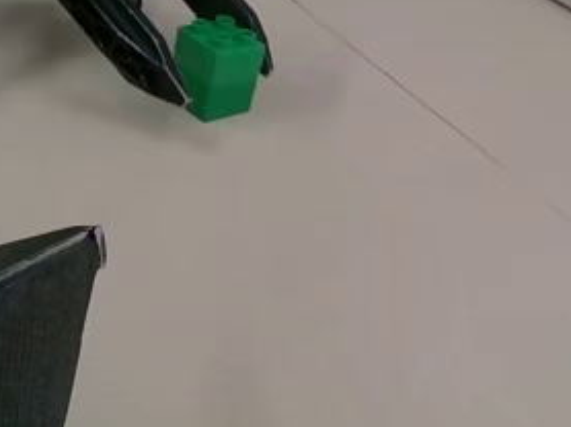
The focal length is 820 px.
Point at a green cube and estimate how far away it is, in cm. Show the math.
Position in the image: (216, 54)
Opposite edges: (212, 24), (234, 114)
Size in pixels = sqrt((234 - 212)^2 + (114 - 24)^2) = 93 px
Actual size: about 4.4 cm
Distance from the camera = focal length * actual size / size in pixels = 820 * 4.4 / 93 = 38.8 cm
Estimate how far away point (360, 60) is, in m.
0.498
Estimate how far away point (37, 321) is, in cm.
8.1
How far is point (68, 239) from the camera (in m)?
0.089
